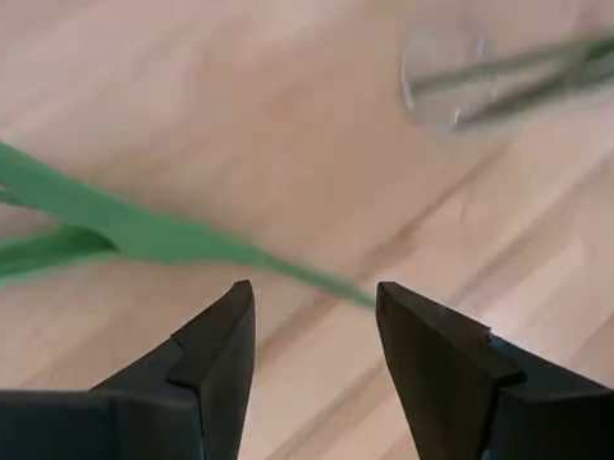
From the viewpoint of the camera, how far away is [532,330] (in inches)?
9.88

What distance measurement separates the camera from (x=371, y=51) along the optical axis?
18.2cm

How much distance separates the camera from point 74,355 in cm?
14.8

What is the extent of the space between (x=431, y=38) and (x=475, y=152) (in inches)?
2.32

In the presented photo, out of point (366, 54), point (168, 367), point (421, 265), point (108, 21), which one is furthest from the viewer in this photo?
point (421, 265)

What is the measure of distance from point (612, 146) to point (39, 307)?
0.308 meters

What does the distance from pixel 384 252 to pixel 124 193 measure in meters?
0.118

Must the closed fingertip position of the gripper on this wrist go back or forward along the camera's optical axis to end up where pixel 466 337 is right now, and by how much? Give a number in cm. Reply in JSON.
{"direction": "back", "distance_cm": 3.6}

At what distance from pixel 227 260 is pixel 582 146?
213mm

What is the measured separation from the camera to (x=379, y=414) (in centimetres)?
21.2

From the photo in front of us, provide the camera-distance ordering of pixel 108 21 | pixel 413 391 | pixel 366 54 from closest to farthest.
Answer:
pixel 413 391
pixel 108 21
pixel 366 54

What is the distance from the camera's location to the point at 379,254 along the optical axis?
0.198 meters

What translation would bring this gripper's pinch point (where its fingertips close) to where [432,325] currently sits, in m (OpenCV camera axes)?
(0.022, -0.002, -0.031)

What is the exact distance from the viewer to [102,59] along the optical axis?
0.139 m

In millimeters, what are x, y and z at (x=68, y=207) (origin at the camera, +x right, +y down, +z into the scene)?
(-74, -7, 122)

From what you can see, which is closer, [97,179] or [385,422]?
[97,179]

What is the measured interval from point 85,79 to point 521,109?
20.6cm

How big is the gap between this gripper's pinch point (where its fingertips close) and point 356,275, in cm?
8.7

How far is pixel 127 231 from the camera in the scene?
0.453 ft

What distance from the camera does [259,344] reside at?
17.8 cm

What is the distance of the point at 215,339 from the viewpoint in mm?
72

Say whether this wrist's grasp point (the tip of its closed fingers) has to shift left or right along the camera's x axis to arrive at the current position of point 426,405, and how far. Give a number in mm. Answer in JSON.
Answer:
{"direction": "right", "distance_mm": 21}

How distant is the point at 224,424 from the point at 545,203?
228mm

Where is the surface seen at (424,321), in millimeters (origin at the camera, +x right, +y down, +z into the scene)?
(22, 18, 81)

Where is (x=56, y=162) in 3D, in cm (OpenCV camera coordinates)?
(-8.7, -2.3, 13.7)

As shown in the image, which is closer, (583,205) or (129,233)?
(129,233)

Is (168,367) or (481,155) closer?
(168,367)
